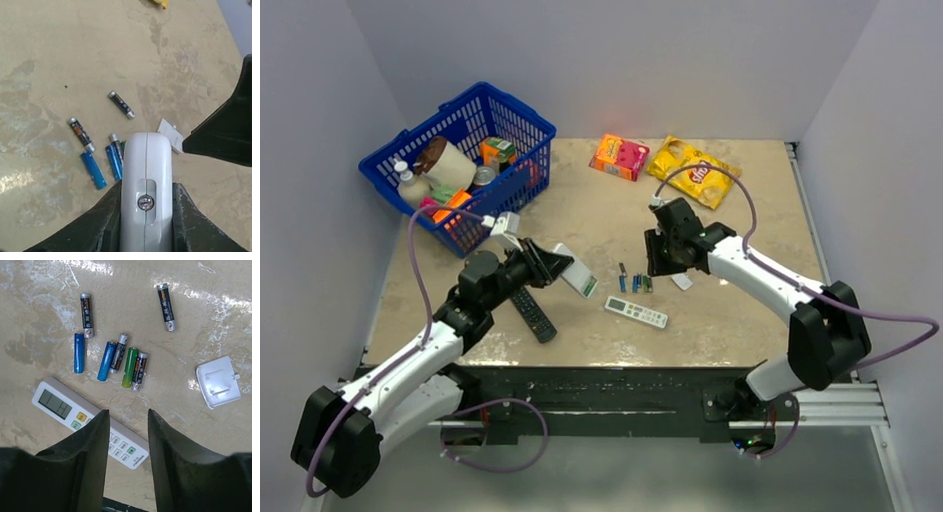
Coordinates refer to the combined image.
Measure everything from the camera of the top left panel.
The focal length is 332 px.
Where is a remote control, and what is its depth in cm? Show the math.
Position in the image: (145, 174)
Endpoints: (120, 214), (171, 214)
Span in pixels = 171 - 120 = 51 px
Actual span ≈ 1.6 cm
Depth = focal length × actual span / span in pixels = 332 × 1.6 / 51 = 10.4 cm
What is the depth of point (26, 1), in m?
0.371
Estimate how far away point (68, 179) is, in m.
0.333
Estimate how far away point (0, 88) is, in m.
0.313
